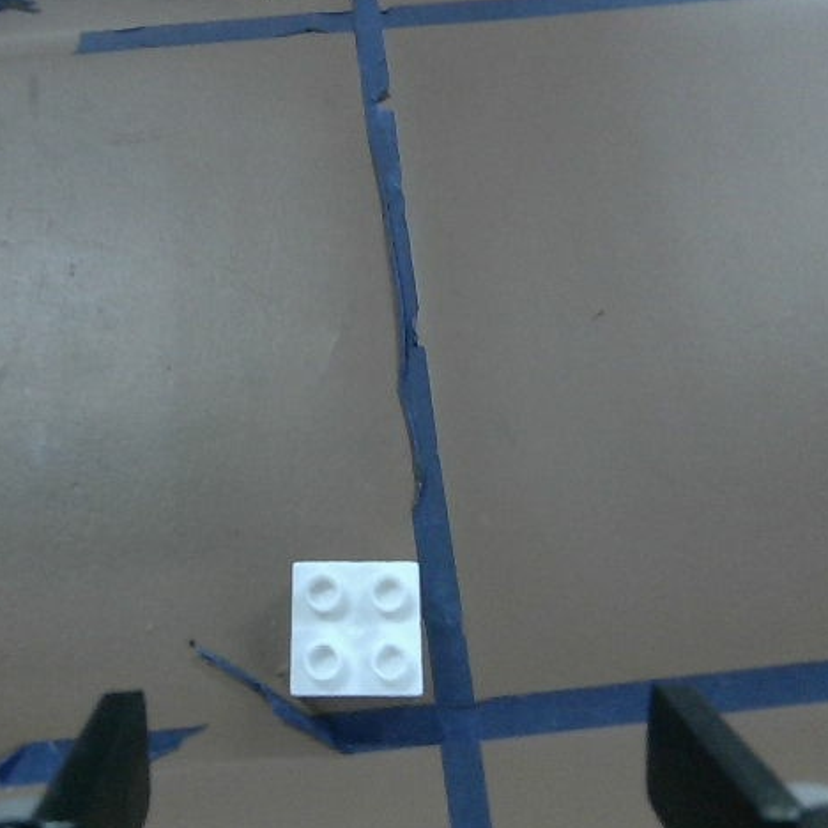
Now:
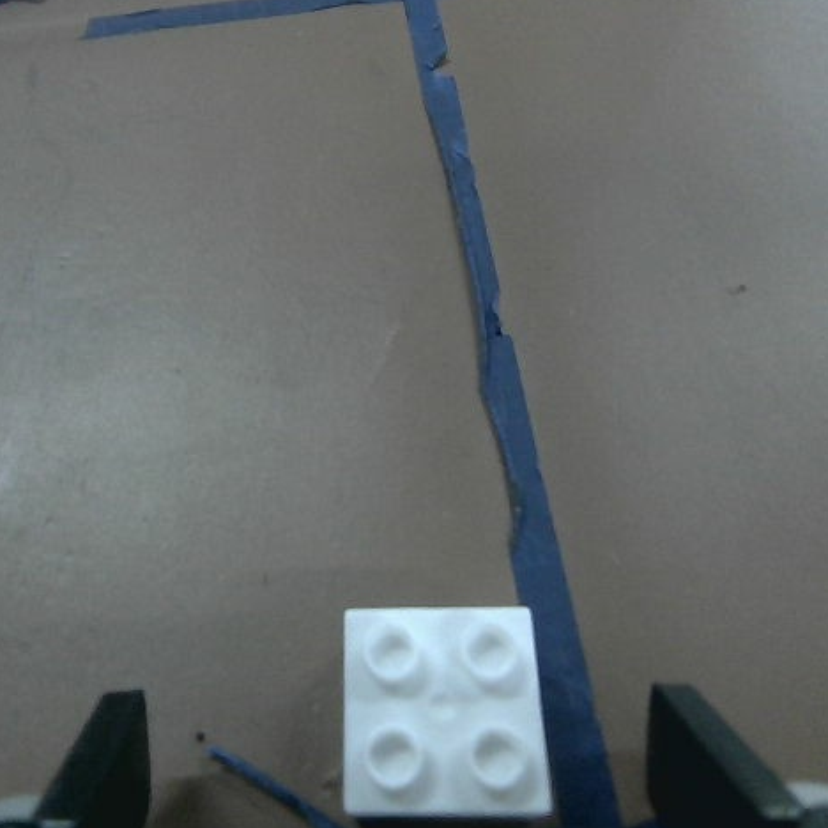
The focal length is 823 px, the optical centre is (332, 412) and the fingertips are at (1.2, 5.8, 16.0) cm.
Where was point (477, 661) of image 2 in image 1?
[380, 598]
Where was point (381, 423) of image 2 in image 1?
[323, 414]
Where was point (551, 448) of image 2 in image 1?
[447, 437]
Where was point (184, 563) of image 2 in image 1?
[178, 520]
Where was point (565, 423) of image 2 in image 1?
[459, 419]
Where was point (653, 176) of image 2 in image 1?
[544, 214]
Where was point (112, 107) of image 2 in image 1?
[105, 123]
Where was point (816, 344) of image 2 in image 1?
[649, 360]
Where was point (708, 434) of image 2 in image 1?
[562, 429]
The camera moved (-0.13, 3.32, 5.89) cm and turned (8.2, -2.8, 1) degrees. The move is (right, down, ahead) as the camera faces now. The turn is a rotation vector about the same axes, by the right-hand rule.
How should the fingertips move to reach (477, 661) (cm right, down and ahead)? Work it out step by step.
Same point in image 1: (380, 598)
Lens distortion: small
Without the rotation = (380, 598) rotated by (-8.2, 2.8, -1) degrees = (428, 727)
Disparity in y = 727 - 661 = 66 px
Pixels from centre = 727 - 412 = 315 px
Depth = (focal length · move down - pixels from centre · move ahead) / disparity = (823 · 3.32 - 315 · 5.89) / 66 = (2732.36 - 1855.35) / 66 = 877.01 / 66 = 13.3 cm
Right of the camera = (x - centre x) · depth / focal length = (477 - 332) · 13.3 / 823 = 2.3 cm
Down from the camera = (y - centre y) · depth / focal length = (661 - 412) · 13.3 / 823 = 4.0 cm
Offset = (right, down, depth) - fingertips = (2.3, 4.0, 13.3) - (1.2, 5.8, 16.0) = (1.1, -1.8, -2.7) cm
Would closing now pinch that exact spot? no
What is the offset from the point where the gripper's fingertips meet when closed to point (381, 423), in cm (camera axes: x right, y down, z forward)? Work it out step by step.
Same point in image 1: (323, 414)
Lens distortion: small
Without the rotation = (323, 414) rotated by (-8.2, 2.8, -1) degrees = (364, 533)
Disparity in y = 533 - 423 = 110 px
Pixels from centre = 533 - 412 = 121 px
Depth = (focal length · move down - pixels from centre · move ahead) / disparity = (823 · 3.32 - 121 · 5.89) / 110 = (2732.36 - 712.69) / 110 = 2019.67 / 110 = 18.4 cm
Right of the camera = (x - centre x) · depth / focal length = (381 - 332) · 18.4 / 823 = 1.1 cm
Down from the camera = (y - centre y) · depth / focal length = (423 - 412) · 18.4 / 823 = 0.2 cm
Offset = (right, down, depth) - fingertips = (1.1, 0.2, 18.4) - (1.2, 5.8, 16.0) = (-0.1, -5.6, 2.4) cm
Would closing now pinch that exact spot? no
